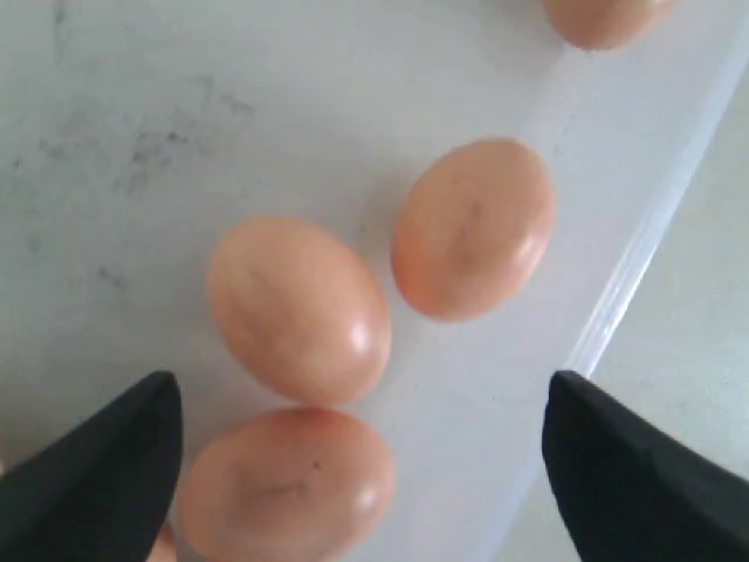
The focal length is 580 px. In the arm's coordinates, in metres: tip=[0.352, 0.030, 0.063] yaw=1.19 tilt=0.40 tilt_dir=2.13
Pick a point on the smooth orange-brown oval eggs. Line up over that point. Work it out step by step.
Smooth orange-brown oval eggs: at (300, 306)
Where the gripper would land: (343, 378)
Offset right in the image ≈ -0.012 m
Offset up in the image ≈ 0.019 m
Image right, in the arm's axes = (cos(yaw), sin(yaw)) = (cos(1.19), sin(1.19)) = (0.372, 0.928)
Image up, in the arm's axes = (-sin(yaw), cos(yaw)) = (-0.928, 0.372)
Move = offset right * image right + offset up * image up = -0.012 * (0.372, 0.928) + 0.019 * (-0.928, 0.372) = (-0.022, -0.004) m
Target = tip + move = (0.352, 0.030) + (-0.022, -0.004) = (0.330, 0.026) m
Distance to move = sqrt((-0.022)^2 + (-0.004)^2) = 0.022 m
Lined up already (within 0.02 m)? 0.022 >= 0.02, so no
